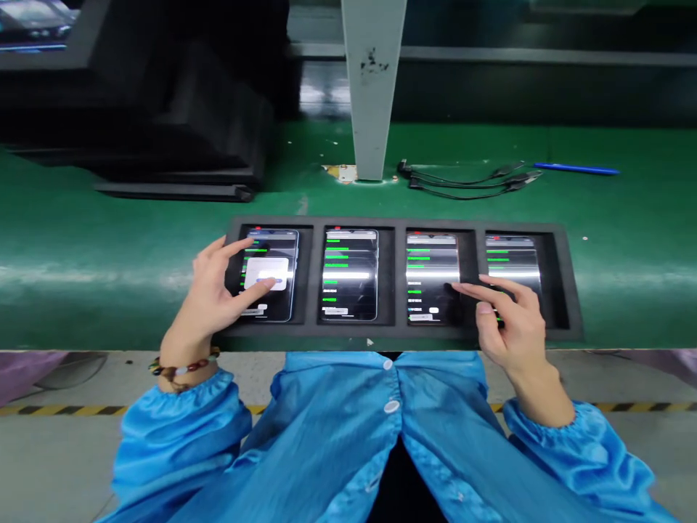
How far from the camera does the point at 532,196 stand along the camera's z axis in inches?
13.53

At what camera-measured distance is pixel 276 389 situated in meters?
0.480

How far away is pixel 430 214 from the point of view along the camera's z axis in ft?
1.157

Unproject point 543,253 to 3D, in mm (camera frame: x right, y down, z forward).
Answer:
(291, -15, 307)

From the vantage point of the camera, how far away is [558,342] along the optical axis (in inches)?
11.57

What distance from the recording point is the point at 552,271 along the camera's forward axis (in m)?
0.301

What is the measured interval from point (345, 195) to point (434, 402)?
1.320 feet

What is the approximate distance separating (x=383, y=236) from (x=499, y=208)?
0.205 meters

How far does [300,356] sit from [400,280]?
1.129 feet

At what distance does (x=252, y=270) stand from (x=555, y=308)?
439 millimetres

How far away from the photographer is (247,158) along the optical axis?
31.0cm

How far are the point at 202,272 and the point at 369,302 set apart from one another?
0.216m

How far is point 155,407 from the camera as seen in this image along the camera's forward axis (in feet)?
0.890

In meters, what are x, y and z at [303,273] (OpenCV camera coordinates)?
(-0.064, 0.022, 0.336)

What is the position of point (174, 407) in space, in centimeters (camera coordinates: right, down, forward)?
(-18.8, 21.1, 27.0)

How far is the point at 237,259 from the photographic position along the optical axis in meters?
0.337

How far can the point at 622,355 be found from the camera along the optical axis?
91.5cm

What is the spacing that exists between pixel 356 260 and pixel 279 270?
0.363ft

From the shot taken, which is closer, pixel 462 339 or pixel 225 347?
pixel 462 339
